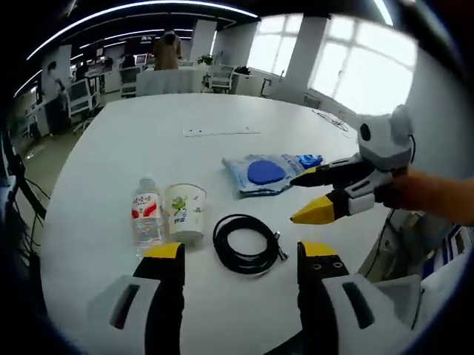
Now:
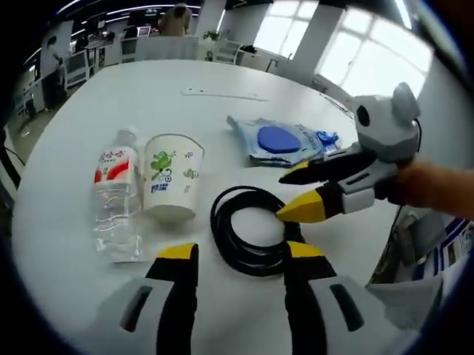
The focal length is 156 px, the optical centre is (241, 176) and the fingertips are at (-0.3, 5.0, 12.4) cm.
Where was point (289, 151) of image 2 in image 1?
[275, 180]
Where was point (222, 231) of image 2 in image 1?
[221, 246]
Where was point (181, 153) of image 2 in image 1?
[191, 197]
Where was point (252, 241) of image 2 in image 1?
[243, 251]
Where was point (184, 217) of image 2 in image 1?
[196, 237]
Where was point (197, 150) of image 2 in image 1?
[201, 193]
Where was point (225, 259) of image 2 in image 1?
[224, 266]
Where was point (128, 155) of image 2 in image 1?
[154, 199]
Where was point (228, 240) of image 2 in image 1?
[226, 251]
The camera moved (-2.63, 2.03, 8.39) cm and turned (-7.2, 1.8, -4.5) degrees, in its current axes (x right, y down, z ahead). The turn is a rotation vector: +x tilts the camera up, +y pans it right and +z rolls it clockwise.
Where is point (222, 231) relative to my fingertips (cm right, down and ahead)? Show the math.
Same point in image 1: (221, 246)
Lens distortion: small
Without the rotation = (221, 246) rotated by (7.2, -1.8, 4.5) degrees = (213, 222)
Shift in x = 213 - 222 = -9 px, too small to triangulate
Depth ~ 15.9 cm
Right of the camera ~ -2.0 cm
Down from the camera ~ 6.0 cm
From the fingertips = (right, down, depth) - fingertips = (-2.0, 6.0, 15.9) - (-0.3, 5.0, 12.4) = (-1.7, 1.0, 3.5) cm
Between the fingers? no
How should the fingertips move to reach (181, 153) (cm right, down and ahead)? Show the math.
Same point in image 1: (191, 197)
Lens distortion: too large to triangulate
Depth ~ 14.8 cm
Right of the camera ~ -6.0 cm
Down from the camera ~ -2.3 cm
From the fingertips = (right, down, depth) - fingertips = (-6.0, -2.3, 14.8) - (-0.3, 5.0, 12.4) = (-5.7, -7.3, 2.4) cm
Between the fingers? no
